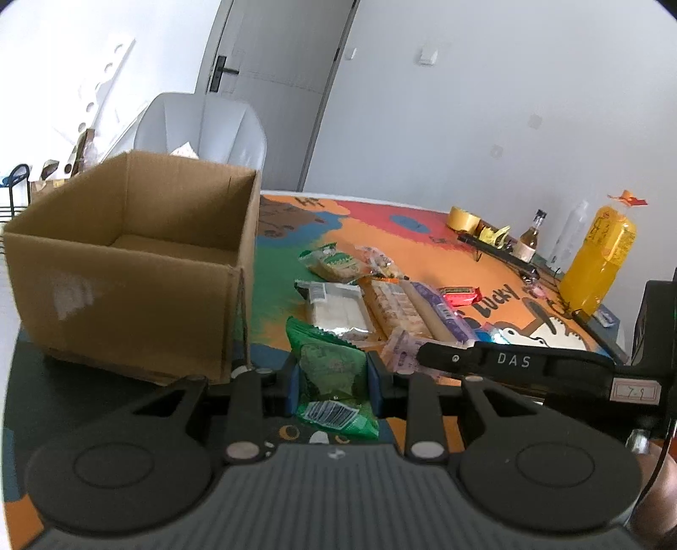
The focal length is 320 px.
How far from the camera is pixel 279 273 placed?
0.338 meters

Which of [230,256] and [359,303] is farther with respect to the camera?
[230,256]

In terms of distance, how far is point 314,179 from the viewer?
2.061 meters

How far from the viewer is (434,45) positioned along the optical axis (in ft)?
3.677

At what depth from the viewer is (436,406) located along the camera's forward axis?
78 millimetres

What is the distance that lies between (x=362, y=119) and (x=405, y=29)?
0.601m

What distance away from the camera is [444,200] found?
1230 mm

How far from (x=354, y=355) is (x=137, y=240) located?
28.6 centimetres

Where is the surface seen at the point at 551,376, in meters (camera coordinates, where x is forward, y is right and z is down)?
(0.129, 0.112, 0.048)

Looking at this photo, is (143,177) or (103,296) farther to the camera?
(143,177)

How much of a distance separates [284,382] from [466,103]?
1.354 metres

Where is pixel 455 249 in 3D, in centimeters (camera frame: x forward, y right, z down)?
(59.5, 24.0, -6.7)

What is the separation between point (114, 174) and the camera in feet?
0.811

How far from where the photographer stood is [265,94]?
1666mm

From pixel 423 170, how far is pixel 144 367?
1.368 m

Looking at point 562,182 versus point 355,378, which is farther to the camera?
point 562,182

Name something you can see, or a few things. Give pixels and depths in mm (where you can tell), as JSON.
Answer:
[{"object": "small glass bottle", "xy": [534, 237]}, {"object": "green snack packet", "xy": [330, 381], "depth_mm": 132}]

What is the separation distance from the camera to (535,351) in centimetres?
13.8
